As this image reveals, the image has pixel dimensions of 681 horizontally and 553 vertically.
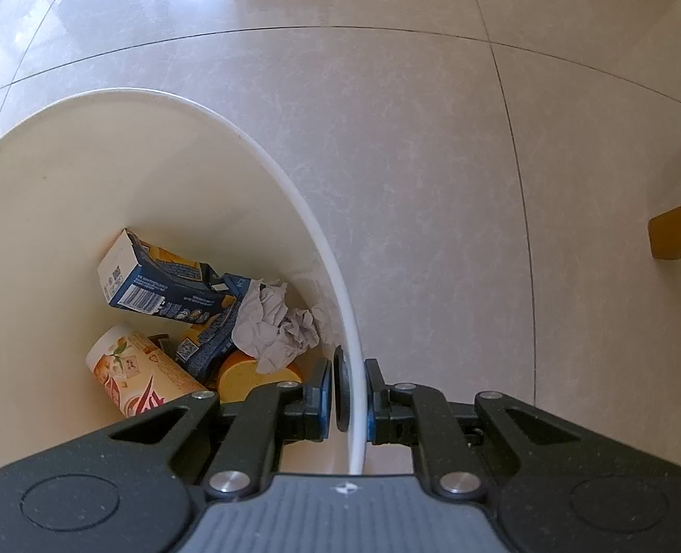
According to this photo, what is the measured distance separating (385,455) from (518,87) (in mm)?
465

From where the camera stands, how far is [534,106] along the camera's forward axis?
1.374 feet

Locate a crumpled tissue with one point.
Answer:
(276, 325)

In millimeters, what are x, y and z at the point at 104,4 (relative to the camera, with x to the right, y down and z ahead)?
(-410, -464, 444)

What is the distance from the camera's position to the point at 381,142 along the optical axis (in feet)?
1.342

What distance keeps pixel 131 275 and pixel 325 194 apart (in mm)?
236

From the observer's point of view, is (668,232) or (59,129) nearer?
(59,129)

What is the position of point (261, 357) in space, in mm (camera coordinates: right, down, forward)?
(-61, 62, 289)

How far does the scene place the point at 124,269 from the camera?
21.1 centimetres

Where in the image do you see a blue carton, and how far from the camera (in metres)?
(161, 278), 0.227 metres

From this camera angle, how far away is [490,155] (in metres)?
0.408

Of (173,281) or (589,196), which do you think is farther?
(589,196)

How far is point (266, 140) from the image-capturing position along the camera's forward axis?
16.19 inches

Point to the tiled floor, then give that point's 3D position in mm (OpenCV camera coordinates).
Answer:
(464, 129), at (144, -172, 412)

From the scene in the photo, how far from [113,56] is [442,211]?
0.516 m

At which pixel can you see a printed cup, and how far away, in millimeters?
(134, 373), 248 millimeters

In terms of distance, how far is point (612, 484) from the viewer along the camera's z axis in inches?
1.85

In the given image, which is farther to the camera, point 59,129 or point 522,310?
point 522,310

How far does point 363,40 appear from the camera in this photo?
42.8 cm

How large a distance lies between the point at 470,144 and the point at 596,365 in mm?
303

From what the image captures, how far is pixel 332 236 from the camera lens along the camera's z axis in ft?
1.297
